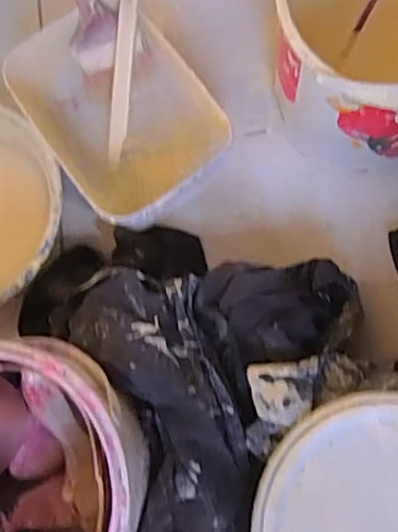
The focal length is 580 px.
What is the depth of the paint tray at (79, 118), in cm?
54.3
